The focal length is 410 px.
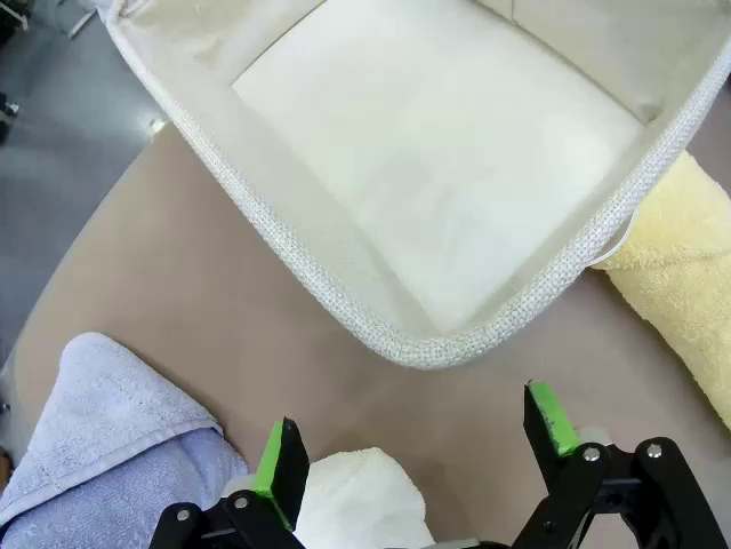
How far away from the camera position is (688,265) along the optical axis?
0.494 feet

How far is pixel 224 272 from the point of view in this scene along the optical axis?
279mm

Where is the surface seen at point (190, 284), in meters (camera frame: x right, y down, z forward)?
(-0.126, 0.004, 0.285)

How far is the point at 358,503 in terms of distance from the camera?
0.587 feet

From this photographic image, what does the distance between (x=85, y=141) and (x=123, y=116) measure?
27.0 centimetres

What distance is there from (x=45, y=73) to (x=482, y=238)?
286.5cm

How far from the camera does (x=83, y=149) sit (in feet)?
5.015

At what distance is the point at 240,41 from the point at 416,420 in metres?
0.297

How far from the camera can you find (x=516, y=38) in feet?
0.797

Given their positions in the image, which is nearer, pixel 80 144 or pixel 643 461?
pixel 643 461

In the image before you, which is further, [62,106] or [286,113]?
[62,106]

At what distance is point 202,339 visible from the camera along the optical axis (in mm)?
277

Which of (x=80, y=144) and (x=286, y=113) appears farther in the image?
(x=80, y=144)

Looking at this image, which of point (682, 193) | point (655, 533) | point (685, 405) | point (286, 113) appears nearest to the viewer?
point (655, 533)

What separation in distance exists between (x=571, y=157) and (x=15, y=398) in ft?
1.862

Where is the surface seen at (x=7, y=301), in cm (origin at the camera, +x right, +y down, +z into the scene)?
(-187.0, 11.8, 159.3)

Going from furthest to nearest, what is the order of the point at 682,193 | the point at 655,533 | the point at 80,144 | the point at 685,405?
the point at 80,144, the point at 685,405, the point at 682,193, the point at 655,533

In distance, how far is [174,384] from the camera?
0.253 m

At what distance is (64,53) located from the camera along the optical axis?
69.32 inches

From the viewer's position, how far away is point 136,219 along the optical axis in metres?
0.305

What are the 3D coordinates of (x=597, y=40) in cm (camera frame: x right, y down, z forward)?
(14.7, -14.9, 19.9)

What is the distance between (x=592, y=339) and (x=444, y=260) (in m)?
0.102

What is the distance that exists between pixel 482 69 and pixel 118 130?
1733 mm
